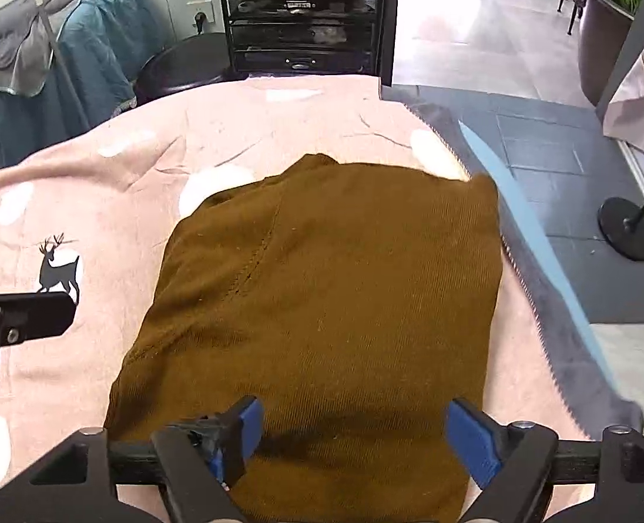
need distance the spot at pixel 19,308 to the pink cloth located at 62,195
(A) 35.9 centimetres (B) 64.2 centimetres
(A) 35.9 centimetres
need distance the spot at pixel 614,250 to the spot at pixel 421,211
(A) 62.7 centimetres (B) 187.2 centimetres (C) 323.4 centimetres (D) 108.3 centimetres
(D) 108.3 centimetres
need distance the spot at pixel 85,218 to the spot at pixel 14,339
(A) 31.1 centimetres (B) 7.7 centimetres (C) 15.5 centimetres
(A) 31.1 centimetres
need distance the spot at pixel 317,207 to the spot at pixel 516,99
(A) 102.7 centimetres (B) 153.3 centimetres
(B) 153.3 centimetres
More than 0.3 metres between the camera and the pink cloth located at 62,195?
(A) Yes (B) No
(A) Yes
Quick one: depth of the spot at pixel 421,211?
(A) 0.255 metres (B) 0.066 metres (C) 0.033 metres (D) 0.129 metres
(A) 0.255 metres
